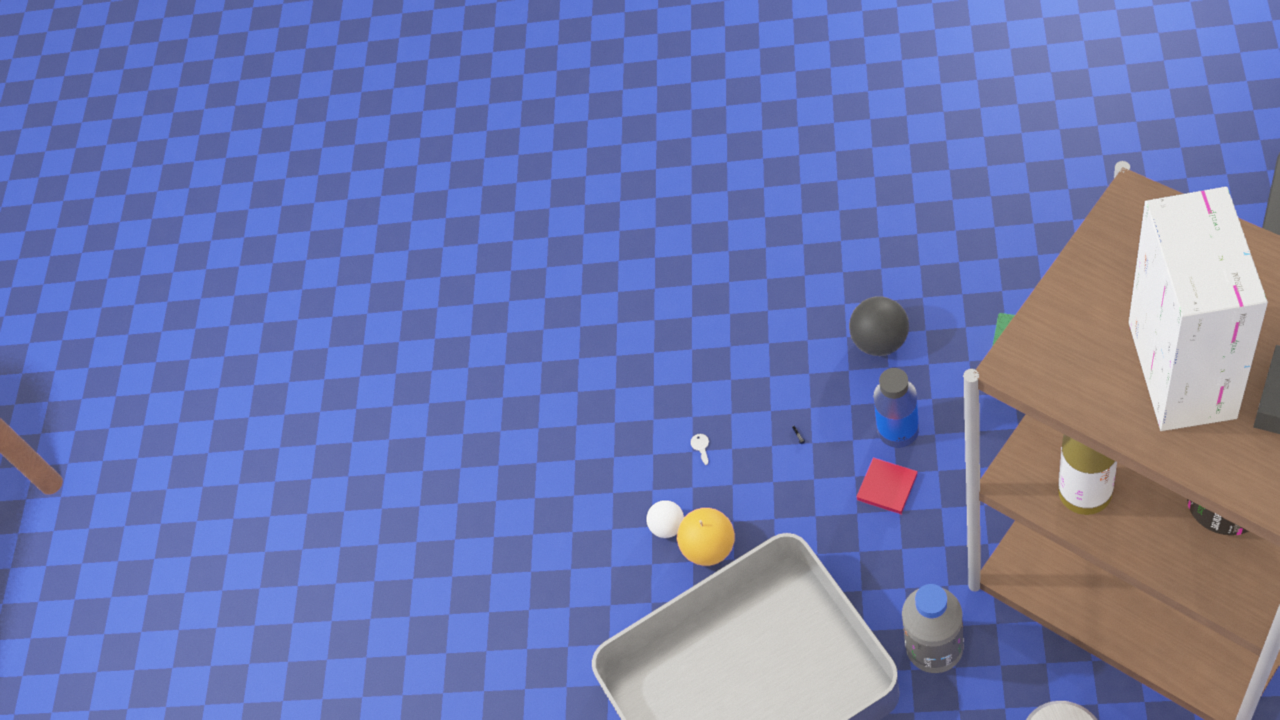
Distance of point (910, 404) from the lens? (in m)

1.75 m, roughly.

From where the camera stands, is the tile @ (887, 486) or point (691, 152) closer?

The tile @ (887, 486) is closer.

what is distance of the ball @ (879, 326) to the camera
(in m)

Depth: 1.83 m.

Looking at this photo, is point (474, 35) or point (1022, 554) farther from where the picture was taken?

Point (474, 35), I'd say.

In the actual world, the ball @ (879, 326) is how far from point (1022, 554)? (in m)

Just about 0.29 m.

